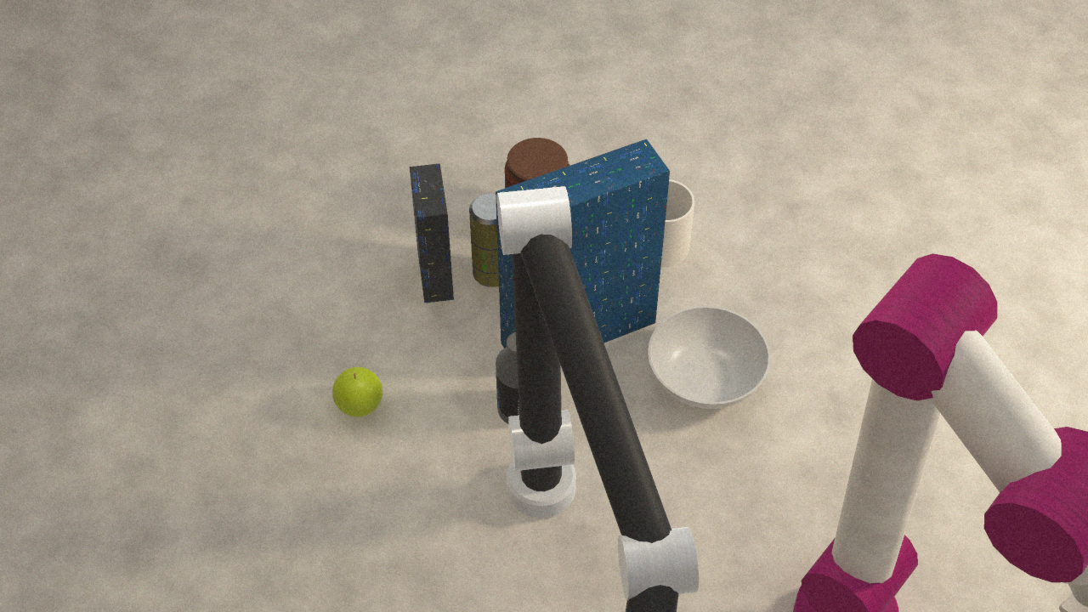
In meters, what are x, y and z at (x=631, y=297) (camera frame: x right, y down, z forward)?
(0.110, -0.011, 1.930)

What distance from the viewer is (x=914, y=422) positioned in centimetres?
137.2

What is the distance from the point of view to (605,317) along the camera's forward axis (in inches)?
76.31

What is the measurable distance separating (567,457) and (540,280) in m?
0.300

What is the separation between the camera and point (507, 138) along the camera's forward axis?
7.255 feet

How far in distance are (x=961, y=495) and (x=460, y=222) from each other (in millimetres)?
757

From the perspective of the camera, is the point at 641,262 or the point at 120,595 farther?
the point at 641,262

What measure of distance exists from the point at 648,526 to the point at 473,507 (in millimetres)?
402

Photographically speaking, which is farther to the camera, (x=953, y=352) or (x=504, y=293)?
(x=504, y=293)

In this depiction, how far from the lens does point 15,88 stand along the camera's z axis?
2.275 meters

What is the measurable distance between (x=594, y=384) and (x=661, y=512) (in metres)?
0.140

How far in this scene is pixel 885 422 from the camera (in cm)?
138.9

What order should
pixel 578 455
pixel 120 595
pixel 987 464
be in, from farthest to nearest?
1. pixel 578 455
2. pixel 120 595
3. pixel 987 464

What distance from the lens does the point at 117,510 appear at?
5.987 feet

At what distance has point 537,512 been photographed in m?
1.806

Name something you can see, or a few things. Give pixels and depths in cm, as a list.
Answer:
- box [432,232]: 191.4 cm
- bowl [709,356]: 196.3 cm

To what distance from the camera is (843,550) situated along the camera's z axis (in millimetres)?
1577

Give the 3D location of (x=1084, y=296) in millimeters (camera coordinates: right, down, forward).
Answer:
(717, -13, 2031)
